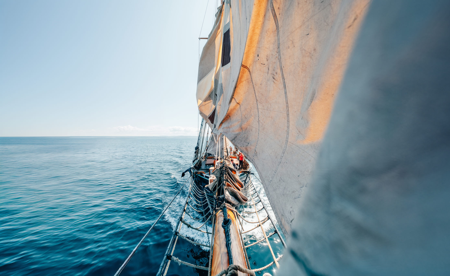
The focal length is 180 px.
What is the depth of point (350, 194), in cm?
63.9
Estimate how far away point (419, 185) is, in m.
0.560
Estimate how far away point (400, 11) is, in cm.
58.3
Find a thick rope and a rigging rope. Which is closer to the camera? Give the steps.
Thick rope: pixel (227, 233), depth ≈ 172.1 cm
Rigging rope: pixel (184, 262), depth ≈ 194.7 cm
Depths: 172.1 < 194.7
Answer: thick rope
